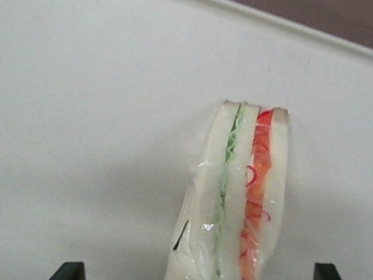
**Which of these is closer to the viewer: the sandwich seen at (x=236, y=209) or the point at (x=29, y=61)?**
The sandwich seen at (x=236, y=209).

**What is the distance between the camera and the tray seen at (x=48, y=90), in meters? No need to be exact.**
0.29 meters.

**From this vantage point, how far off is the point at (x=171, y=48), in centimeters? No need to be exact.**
28 centimeters.

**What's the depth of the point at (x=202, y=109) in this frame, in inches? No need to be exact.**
11 inches.

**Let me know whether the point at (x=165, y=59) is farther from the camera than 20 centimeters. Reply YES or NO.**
YES.

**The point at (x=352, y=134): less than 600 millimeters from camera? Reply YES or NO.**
YES.

